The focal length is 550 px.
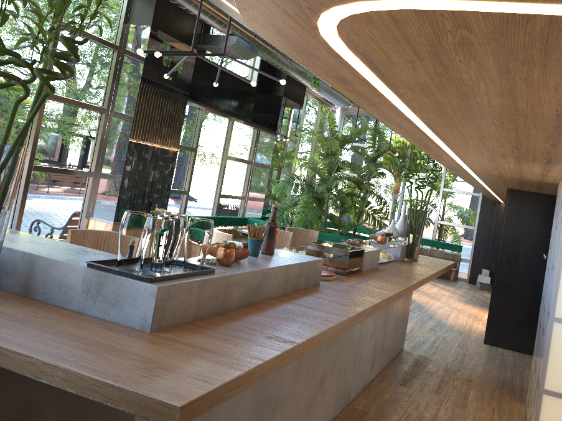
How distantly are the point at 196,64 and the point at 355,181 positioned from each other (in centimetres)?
370

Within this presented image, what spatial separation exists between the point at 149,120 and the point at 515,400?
5.35m

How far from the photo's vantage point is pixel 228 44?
7633mm

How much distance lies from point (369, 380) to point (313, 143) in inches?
360

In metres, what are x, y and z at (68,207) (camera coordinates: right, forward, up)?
(-2.55, 7.03, 0.05)

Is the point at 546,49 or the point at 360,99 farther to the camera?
the point at 360,99

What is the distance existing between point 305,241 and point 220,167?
3855 millimetres

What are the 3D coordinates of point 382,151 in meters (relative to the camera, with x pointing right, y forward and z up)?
(1.91, 10.28, 1.12)

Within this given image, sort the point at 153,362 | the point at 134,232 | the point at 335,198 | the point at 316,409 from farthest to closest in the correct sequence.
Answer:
the point at 335,198
the point at 316,409
the point at 134,232
the point at 153,362

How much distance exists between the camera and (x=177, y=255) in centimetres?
224

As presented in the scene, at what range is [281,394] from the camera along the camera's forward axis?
9.97 feet

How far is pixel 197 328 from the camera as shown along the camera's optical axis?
201cm

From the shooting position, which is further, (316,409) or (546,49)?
(316,409)

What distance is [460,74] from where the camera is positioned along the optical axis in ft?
5.42

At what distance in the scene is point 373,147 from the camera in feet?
34.3

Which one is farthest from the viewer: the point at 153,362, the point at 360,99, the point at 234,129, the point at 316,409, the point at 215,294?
the point at 234,129

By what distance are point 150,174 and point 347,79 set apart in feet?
19.2

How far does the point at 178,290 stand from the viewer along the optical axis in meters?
1.98

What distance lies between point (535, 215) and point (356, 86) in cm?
551

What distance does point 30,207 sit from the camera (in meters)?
6.53

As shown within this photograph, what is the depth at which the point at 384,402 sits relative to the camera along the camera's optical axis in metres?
4.53

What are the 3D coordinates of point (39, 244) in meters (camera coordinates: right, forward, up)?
(-0.94, 2.30, -0.13)
